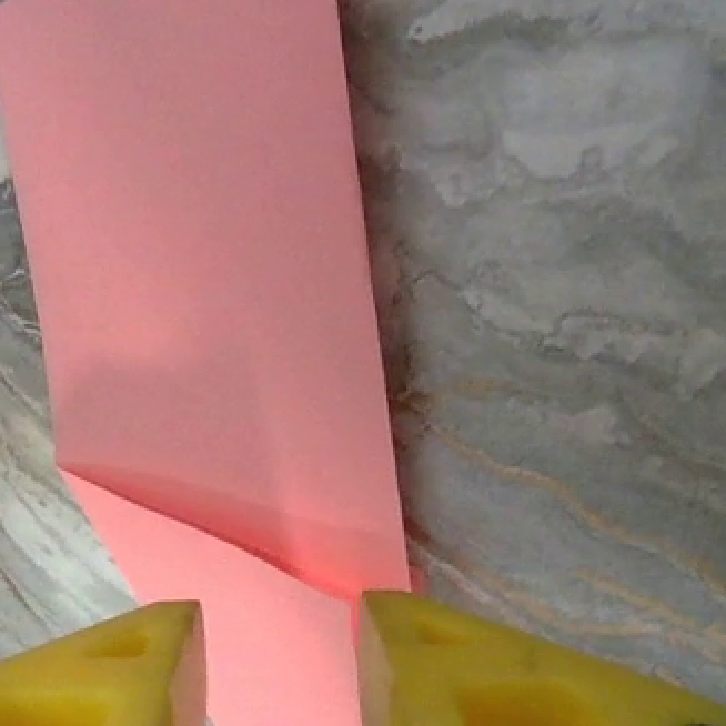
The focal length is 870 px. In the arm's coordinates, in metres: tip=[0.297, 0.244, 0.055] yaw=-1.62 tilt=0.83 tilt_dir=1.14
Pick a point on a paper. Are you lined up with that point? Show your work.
Paper: at (169, 69)
Going straight down, the gripper lands at: (484, 528)
Offset right in the picture ≈ -0.059 m
Offset up in the picture ≈ 0.067 m
Picture right, in the arm's axes = (cos(yaw), sin(yaw)) = (cos(-1.62), sin(-1.62)) = (-0.049, -0.999)
Picture up, in the arm's axes = (-sin(yaw), cos(yaw)) = (0.999, -0.049)
Move = offset right × picture right + offset up × picture up = -0.059 × (-0.049, -0.999) + 0.067 × (0.999, -0.049) = (0.070, 0.056) m
Goal = tip + move = (0.297, 0.244) + (0.070, 0.056) = (0.367, 0.300) m
Distance to move = √(0.070² + 0.056²) = 0.090 m
Lined up (within 0.02 m)? 0.090 ≥ 0.02, so no
